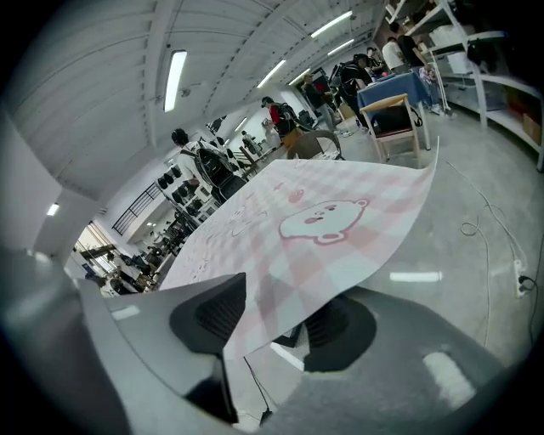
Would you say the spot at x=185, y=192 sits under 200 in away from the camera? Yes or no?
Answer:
Yes
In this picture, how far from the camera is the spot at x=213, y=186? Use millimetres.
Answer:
It's roughly 1238 mm from the lens.
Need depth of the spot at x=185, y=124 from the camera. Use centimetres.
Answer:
I'd say 258.7 cm.
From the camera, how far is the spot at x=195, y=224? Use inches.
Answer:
It's about 97.6 in away.
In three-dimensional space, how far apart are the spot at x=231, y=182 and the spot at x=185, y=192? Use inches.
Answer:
About 64.1 in.
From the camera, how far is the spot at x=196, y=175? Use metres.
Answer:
Depth: 1.175 m.
